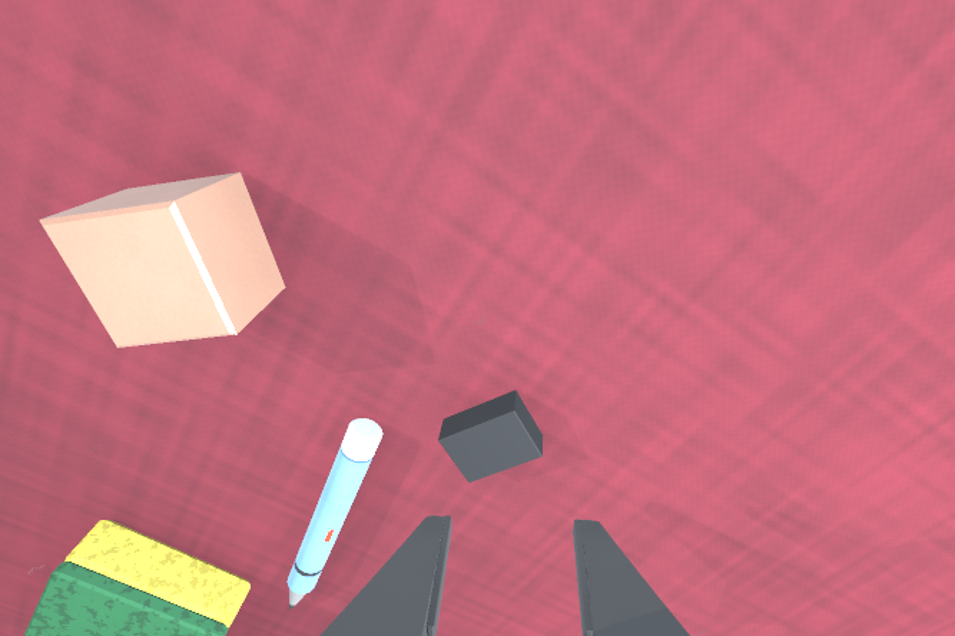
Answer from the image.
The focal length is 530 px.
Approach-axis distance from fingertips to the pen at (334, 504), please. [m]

0.035m.

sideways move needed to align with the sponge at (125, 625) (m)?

Left by 0.140m.

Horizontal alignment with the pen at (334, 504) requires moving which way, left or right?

Left.

